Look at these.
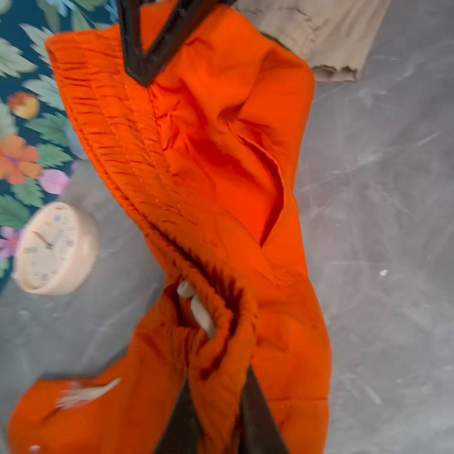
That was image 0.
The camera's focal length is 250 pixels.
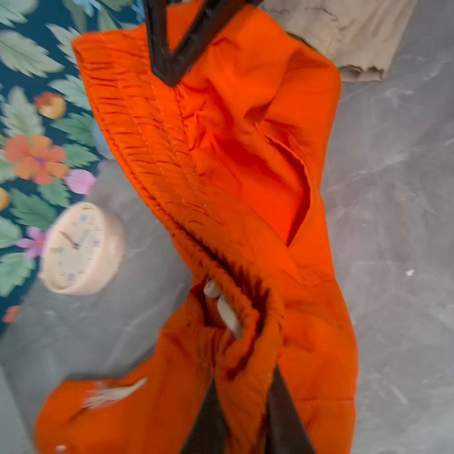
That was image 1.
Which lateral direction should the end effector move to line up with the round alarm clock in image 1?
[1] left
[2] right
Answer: 1
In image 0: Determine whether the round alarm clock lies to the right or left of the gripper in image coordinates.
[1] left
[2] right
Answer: 1
